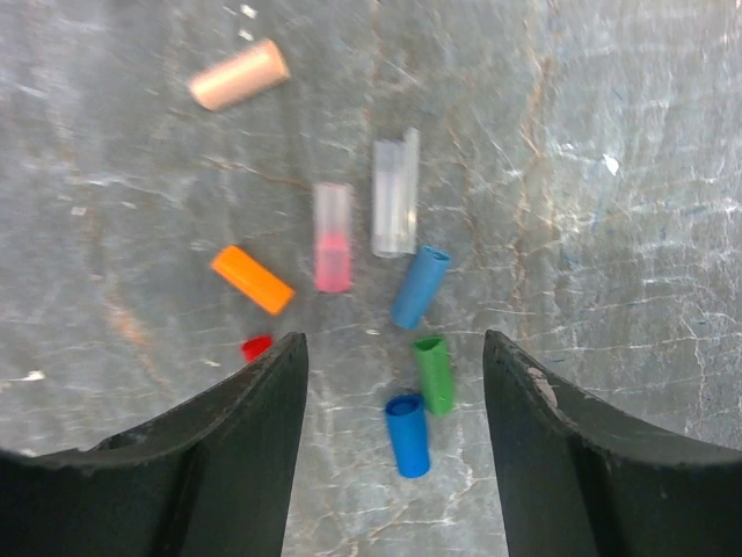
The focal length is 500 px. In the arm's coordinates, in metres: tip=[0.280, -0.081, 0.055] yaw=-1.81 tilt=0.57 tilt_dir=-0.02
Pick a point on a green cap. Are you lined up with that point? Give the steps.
Green cap: at (428, 347)
Where the gripper would land: (409, 297)
Error right in the picture ≈ 0.007 m
Error up in the picture ≈ -0.022 m
Picture right, in the arm's axes = (cos(yaw), sin(yaw)) = (cos(-1.81), sin(-1.81)) = (-0.237, -0.972)
Picture up, in the arm's axes = (-sin(yaw), cos(yaw)) = (0.972, -0.237)
Move = error right × picture right + error up × picture up = 0.007 × (-0.237, -0.972) + (-0.022) × (0.972, -0.237) = (-0.023, -0.002) m
Target = tip + move = (0.280, -0.081) + (-0.023, -0.002) = (0.257, -0.083) m
Length of the move = √((-0.023)² + (-0.002)²) = 0.023 m
Lined up (within 0.02 m)? 0.023 ≥ 0.02, so no
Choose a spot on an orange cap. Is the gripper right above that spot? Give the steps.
Orange cap: at (234, 263)
Where the gripper would land: (409, 297)
Error right in the picture ≈ -0.066 m
Error up in the picture ≈ 0.012 m
Picture right, in the arm's axes = (cos(yaw), sin(yaw)) = (cos(-1.81), sin(-1.81)) = (-0.237, -0.972)
Picture up, in the arm's axes = (-sin(yaw), cos(yaw)) = (0.972, -0.237)
Move = error right × picture right + error up × picture up = -0.066 × (-0.237, -0.972) + 0.012 × (0.972, -0.237) = (0.027, 0.061) m
Target = tip + move = (0.280, -0.081) + (0.027, 0.061) = (0.307, -0.020) m
Length of the move = √(0.027² + 0.061²) = 0.067 m
Lined up (within 0.02 m)? 0.067 ≥ 0.02, so no
